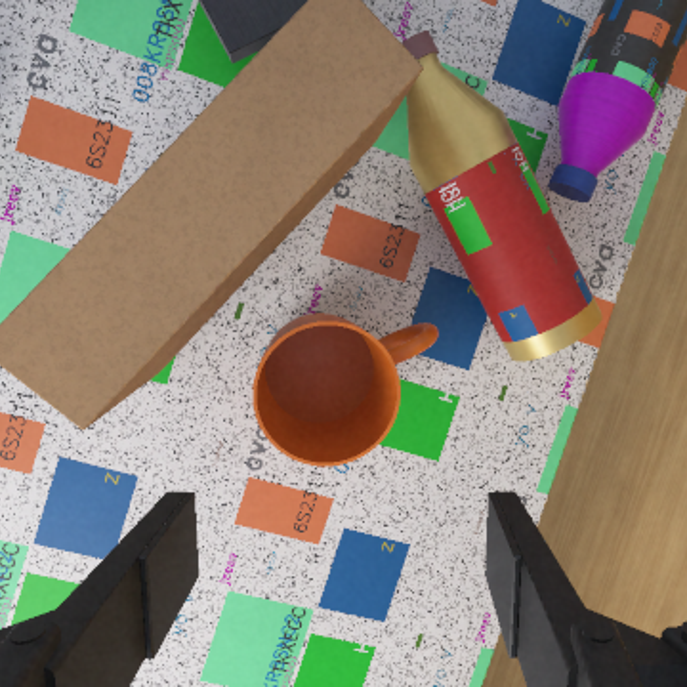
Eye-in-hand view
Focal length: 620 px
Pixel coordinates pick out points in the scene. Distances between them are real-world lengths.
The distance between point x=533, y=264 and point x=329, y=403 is 16.8 cm.
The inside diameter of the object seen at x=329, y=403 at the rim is 7.7 cm.
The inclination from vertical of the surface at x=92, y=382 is 90 deg.
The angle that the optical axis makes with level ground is 82 deg.
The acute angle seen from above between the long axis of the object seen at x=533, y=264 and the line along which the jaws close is 60 deg.
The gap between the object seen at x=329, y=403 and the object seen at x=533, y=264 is 4.0 cm.
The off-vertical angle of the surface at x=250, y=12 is 90 deg.
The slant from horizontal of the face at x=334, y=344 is 0 deg.
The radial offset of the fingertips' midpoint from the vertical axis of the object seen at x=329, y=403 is 0.9 cm.
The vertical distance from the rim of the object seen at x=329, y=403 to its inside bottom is 8.9 cm.
